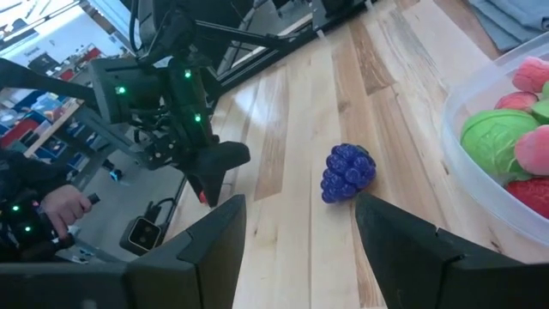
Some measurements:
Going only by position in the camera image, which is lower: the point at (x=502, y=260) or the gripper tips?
The point at (x=502, y=260).
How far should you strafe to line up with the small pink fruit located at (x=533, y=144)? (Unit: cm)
Right: 14.3 centimeters.
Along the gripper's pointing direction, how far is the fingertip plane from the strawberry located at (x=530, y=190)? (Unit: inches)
2.2 inches.
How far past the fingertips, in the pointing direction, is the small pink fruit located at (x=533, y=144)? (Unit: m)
0.061 meters.
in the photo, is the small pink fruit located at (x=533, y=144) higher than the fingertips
Yes.
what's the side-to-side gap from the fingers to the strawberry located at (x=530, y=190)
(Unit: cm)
Right: 14.7 centimeters.
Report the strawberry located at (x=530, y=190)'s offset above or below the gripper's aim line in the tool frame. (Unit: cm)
Down: 2.4 centimeters.
